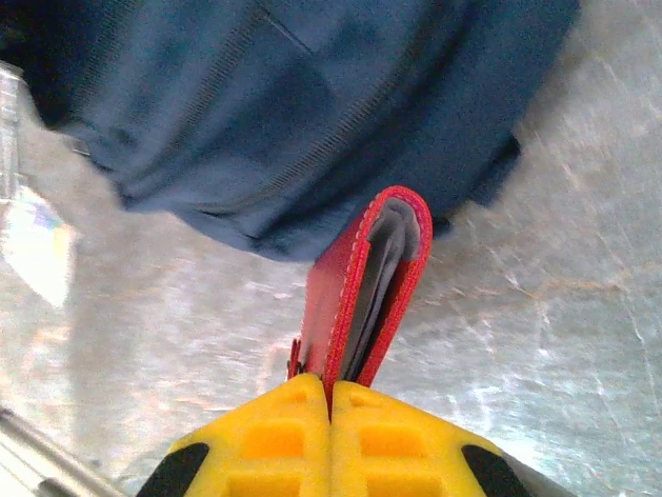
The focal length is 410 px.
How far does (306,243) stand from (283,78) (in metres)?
0.065

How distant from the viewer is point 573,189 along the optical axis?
16.0 cm

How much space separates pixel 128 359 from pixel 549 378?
0.332 meters

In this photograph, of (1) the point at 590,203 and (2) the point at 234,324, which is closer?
(1) the point at 590,203

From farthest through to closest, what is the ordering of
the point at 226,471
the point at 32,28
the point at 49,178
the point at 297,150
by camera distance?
the point at 49,178 → the point at 32,28 → the point at 297,150 → the point at 226,471

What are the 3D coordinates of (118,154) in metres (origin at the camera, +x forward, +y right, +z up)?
(0.183, -0.095, 0.042)

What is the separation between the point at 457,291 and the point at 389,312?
10.3cm

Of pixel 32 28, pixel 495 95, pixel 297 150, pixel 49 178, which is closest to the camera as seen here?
pixel 495 95

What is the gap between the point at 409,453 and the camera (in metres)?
0.072

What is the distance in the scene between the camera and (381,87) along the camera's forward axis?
0.130 m

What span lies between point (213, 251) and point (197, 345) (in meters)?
0.074

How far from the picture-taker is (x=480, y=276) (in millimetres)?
183

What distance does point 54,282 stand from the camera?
1.423ft

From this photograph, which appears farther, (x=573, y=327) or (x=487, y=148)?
(x=573, y=327)

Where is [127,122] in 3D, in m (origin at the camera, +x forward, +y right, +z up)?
(0.170, -0.084, 0.052)

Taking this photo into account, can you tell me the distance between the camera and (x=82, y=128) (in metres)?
0.181

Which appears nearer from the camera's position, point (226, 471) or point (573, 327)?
point (226, 471)

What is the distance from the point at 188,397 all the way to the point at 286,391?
10.48 inches

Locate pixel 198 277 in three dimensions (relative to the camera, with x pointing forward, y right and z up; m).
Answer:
(0.298, -0.096, -0.021)

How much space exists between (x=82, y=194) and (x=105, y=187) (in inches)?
1.73

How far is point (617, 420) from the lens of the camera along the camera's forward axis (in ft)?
0.514

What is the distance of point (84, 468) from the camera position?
426 millimetres

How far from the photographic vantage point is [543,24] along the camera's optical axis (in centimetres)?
12.0
